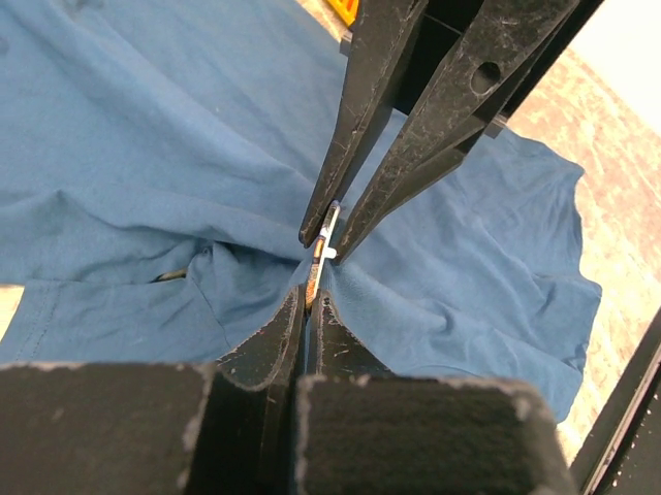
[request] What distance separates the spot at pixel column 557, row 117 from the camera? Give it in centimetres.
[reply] 51.8 cm
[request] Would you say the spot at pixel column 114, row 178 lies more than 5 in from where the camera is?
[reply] Yes
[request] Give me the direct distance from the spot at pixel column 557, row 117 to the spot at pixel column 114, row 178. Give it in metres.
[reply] 0.519 m
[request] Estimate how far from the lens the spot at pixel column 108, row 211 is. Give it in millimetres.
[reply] 262 mm
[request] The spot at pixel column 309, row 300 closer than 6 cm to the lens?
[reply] No
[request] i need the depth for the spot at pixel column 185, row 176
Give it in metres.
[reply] 0.297 m
